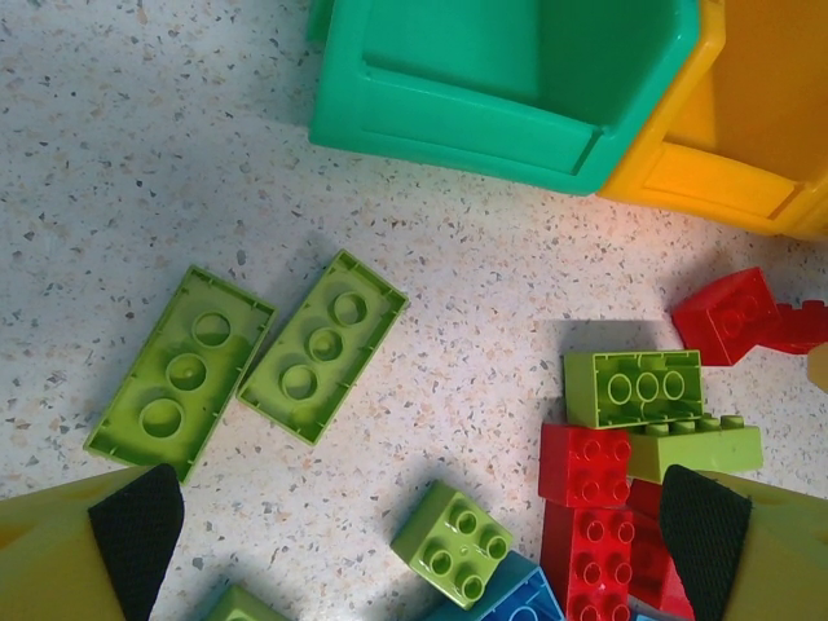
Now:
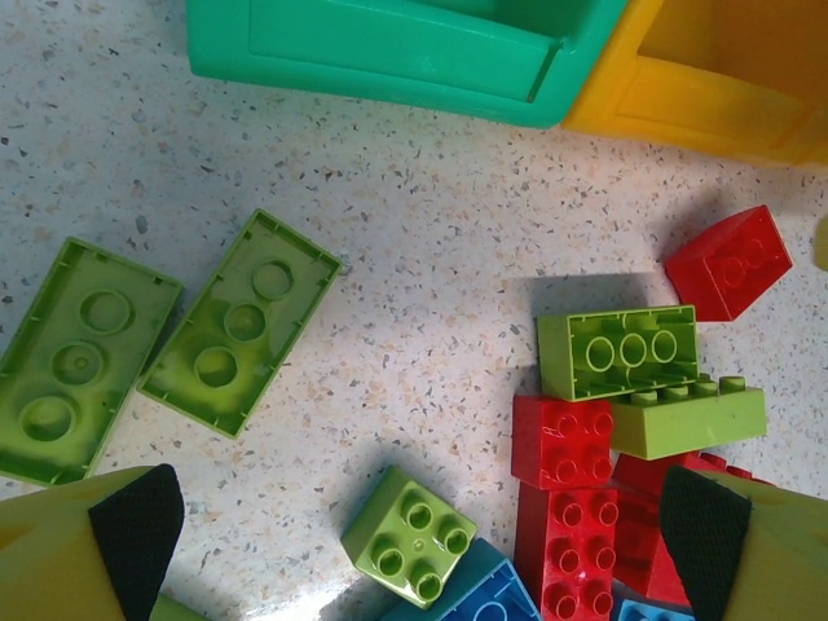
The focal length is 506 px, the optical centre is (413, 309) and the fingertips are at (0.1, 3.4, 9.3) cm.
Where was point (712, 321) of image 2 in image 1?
[713, 366]
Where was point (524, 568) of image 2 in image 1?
[549, 581]
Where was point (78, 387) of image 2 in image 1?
[186, 393]
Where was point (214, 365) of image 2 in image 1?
[297, 380]
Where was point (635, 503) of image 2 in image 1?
[649, 527]
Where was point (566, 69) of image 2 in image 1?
[605, 150]
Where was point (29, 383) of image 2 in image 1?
[150, 387]
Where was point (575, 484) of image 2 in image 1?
[597, 503]
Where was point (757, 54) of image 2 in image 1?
[755, 141]
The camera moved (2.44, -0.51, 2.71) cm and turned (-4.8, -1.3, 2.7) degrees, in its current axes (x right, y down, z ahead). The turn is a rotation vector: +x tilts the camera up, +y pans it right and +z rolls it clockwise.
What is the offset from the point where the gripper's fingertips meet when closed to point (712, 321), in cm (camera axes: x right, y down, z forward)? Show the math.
In image 1: (713, 366)
Lens distortion: small
Corrected for the turn = (713, 366) rotated by (4.8, 1.3, -2.7) degrees = (729, 309)
Disparity in x = 729 - 712 = 17 px
Pixels from centre = 729 - 413 = 316 px
Depth = (focal length × move right - pixels from centre × move ahead) / disparity = (506 × 2.44 - 316 × 2.71) / 17 = (1234.64 - 856.36) / 17 = 378.28 / 17 = 22.3 cm
Right of the camera = (x - centre x) × depth / focal length = (712 - 413) × 22.3 / 506 = 13.2 cm
Down from the camera = (y - centre y) × depth / focal length = (321 - 309) × 22.3 / 506 = 0.5 cm
Offset = (right, down, depth) - fingertips = (13.2, 0.5, 22.3) - (0.1, 3.4, 9.3) = (13.1, -2.9, 13.0) cm
Between the fingers? no
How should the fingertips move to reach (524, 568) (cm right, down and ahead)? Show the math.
In image 1: (549, 581)
Lens distortion: small
Corrected for the turn = (549, 581) rotated by (4.8, 1.3, -2.7) degrees = (567, 524)
Disparity in y = 524 - 568 = -44 px
Pixels from centre = 524 - 309 = 215 px
Depth = (focal length × move down - pixels from centre × move ahead) / disparity = (506 × (-0.51) - 215 × 2.71) / (-44) = (-258.06 - 582.65) / (-44) = -840.71 / (-44) = 19.1 cm
Right of the camera = (x - centre x) × depth / focal length = (524 - 413) × 19.1 / 506 = 4.2 cm
Down from the camera = (y - centre y) × depth / focal length = (568 - 309) × 19.1 / 506 = 9.8 cm
Offset = (right, down, depth) - fingertips = (4.2, 9.8, 19.1) - (0.1, 3.4, 9.3) = (4.1, 6.4, 9.8) cm
Between the fingers? no
